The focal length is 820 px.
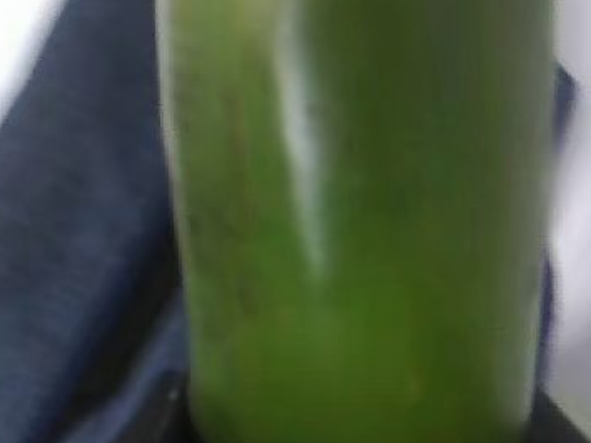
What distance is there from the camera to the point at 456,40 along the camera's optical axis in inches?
2.85

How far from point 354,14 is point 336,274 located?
0.023 meters

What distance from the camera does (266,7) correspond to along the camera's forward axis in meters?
0.071

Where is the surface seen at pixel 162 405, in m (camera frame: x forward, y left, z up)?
(0.104, 0.017, -0.023)

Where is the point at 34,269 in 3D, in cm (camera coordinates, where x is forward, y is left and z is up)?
(23.3, 7.2, -1.4)

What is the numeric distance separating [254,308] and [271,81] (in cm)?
2.2

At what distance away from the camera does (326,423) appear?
8.2 cm

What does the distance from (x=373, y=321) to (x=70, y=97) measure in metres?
0.163

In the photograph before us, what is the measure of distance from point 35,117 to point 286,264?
164mm

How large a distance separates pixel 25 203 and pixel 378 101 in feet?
0.572

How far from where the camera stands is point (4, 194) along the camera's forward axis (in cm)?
22.8

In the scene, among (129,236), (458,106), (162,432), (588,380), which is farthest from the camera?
(588,380)

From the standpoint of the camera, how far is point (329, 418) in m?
0.081

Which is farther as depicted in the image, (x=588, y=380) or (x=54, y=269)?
(x=588, y=380)

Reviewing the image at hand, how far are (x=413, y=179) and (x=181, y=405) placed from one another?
0.048m

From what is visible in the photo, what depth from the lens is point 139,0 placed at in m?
0.216

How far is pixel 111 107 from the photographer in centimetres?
22.1

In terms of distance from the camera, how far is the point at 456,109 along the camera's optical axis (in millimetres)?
74

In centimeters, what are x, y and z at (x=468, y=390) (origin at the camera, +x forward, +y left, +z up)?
(8.3, -1.8, -1.7)

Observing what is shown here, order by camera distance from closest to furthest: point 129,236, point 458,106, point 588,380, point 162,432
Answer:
point 458,106 < point 162,432 < point 129,236 < point 588,380

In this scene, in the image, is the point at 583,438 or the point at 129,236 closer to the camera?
the point at 583,438

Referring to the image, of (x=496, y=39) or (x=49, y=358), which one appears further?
(x=49, y=358)

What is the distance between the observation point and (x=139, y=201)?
0.226 meters
